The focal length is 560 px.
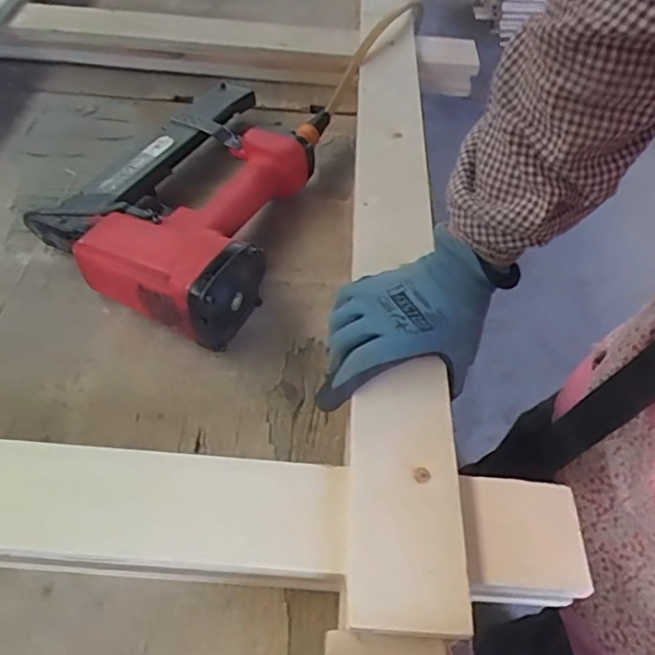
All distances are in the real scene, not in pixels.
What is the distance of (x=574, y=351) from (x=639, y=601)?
870 millimetres

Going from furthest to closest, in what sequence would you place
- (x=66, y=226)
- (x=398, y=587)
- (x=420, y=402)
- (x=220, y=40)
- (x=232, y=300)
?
(x=220, y=40), (x=66, y=226), (x=232, y=300), (x=420, y=402), (x=398, y=587)

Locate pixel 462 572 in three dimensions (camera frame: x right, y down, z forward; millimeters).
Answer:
(80, 145, 331)

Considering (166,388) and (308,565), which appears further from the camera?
(166,388)

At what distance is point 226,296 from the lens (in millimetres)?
446

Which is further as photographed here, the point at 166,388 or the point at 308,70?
the point at 308,70

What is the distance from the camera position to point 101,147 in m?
0.65

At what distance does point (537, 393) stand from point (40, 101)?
3.475ft

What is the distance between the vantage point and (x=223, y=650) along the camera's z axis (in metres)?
0.35

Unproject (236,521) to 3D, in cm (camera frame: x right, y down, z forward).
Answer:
(-5.8, 12.4, 35.7)

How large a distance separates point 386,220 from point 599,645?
0.41 metres

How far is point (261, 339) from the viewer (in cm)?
49.5

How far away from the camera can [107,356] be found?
0.48 metres

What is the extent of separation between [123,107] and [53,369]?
0.38 meters

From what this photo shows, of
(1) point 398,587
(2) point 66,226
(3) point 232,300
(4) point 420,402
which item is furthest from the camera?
(2) point 66,226

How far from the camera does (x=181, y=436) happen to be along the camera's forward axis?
1.448 ft

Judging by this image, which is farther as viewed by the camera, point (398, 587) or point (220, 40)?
point (220, 40)

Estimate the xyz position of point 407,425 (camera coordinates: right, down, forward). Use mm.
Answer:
(56, 69, 392)

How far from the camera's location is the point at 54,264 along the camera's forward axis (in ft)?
1.76

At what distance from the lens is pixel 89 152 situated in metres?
0.64

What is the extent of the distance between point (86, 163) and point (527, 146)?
1.632 feet

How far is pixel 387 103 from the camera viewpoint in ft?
2.10

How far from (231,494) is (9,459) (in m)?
0.14
